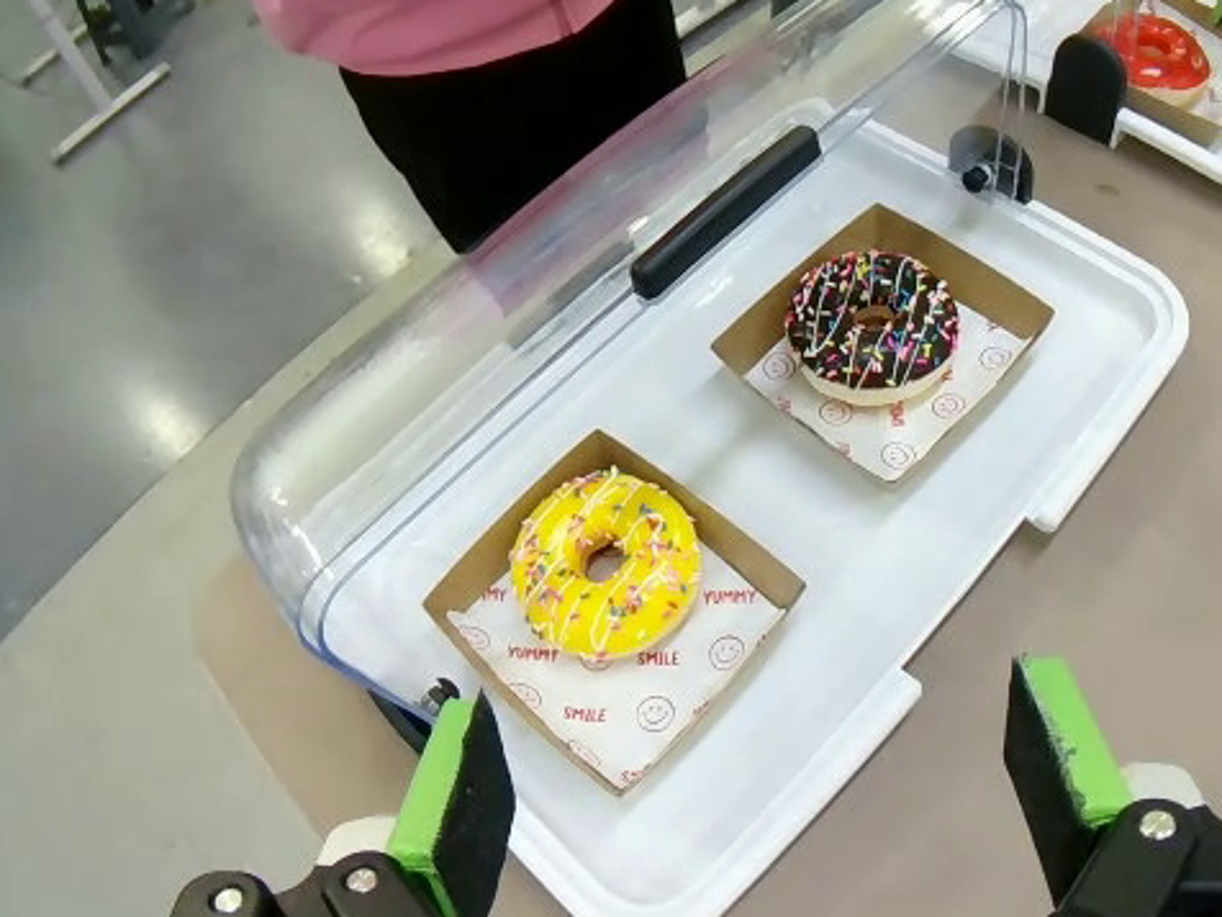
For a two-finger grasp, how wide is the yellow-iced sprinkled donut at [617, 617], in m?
0.090 metres
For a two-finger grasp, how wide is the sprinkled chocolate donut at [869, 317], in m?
0.090 metres
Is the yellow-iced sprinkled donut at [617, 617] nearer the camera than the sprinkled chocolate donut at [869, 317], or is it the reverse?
the yellow-iced sprinkled donut
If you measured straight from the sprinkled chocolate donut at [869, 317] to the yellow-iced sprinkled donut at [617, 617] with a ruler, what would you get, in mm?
203 millimetres
